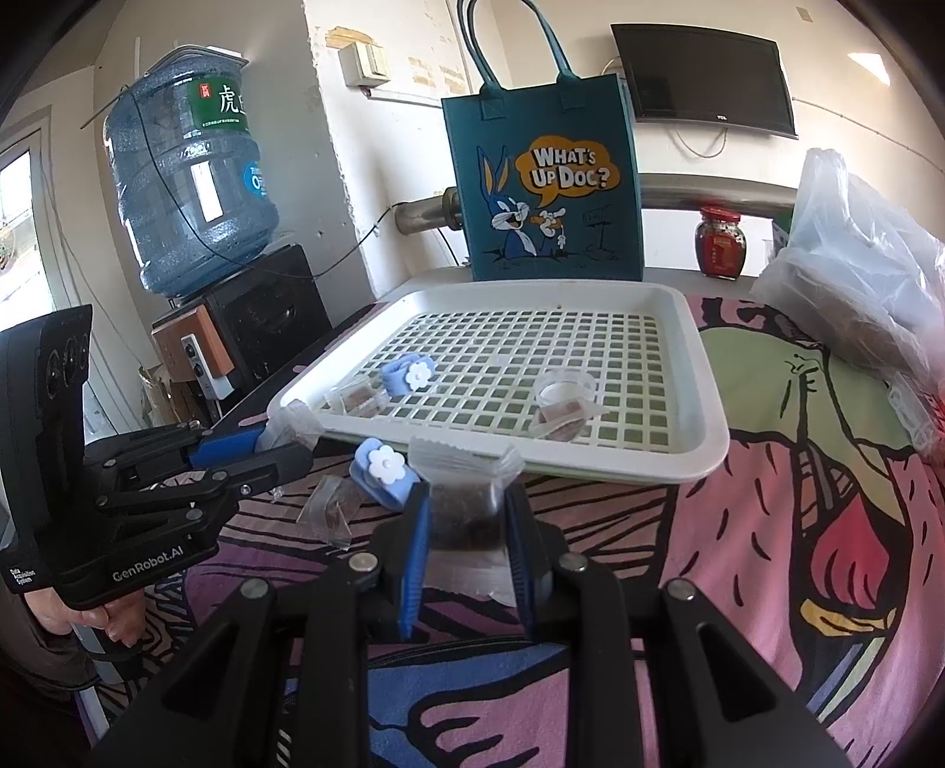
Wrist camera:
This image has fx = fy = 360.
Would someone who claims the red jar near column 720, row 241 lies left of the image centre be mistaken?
yes
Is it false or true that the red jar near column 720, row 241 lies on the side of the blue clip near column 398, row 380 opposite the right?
false
